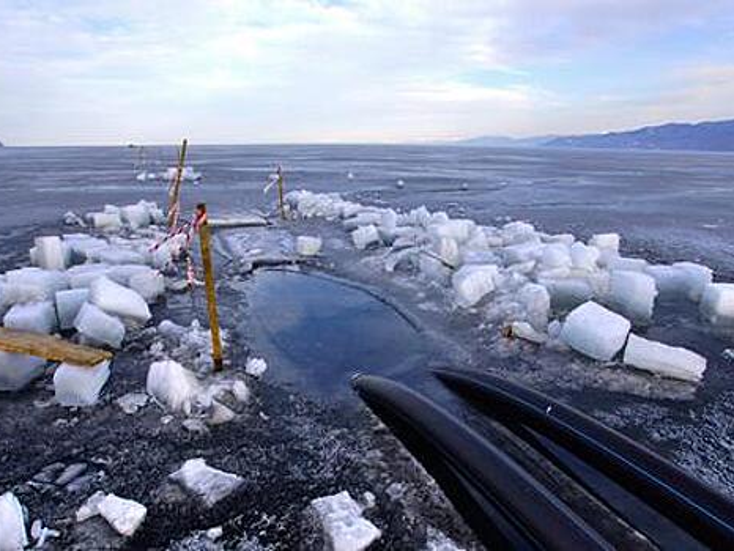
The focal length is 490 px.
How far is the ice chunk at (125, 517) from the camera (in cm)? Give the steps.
Edge pixels: (102, 497), (139, 526)
Real span ≈ 23.0 cm
Apparent span = √((139 - 102)² + (526 - 497)²) = 47 px
Distance = focal length · real span / apparent span = 490 · 23.0 / 47 = 239.8 cm
